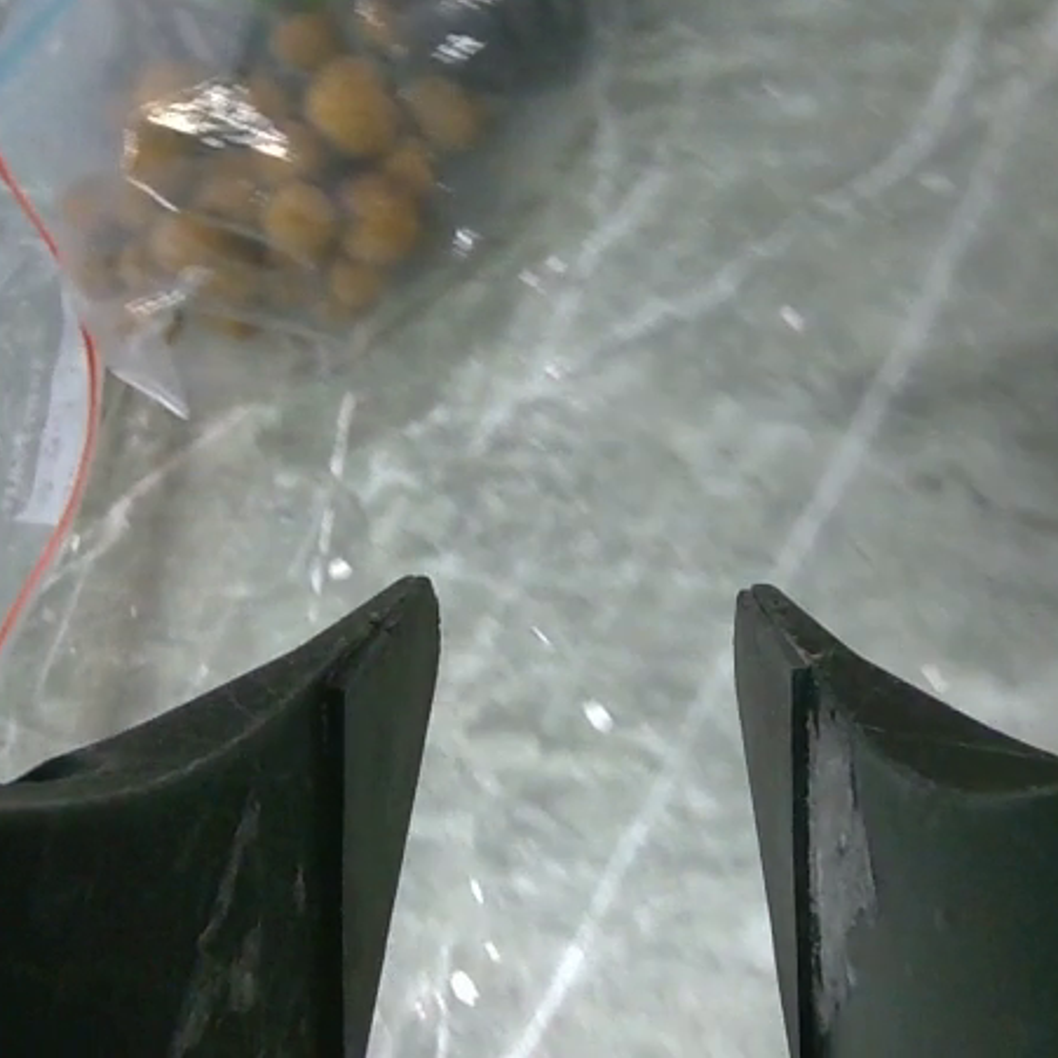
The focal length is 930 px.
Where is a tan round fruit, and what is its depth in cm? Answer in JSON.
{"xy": [350, 106], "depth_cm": 28.3}
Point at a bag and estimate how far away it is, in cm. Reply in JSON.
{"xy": [256, 125], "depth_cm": 28.1}
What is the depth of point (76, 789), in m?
0.066
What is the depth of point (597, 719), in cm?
27.6
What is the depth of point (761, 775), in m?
0.124
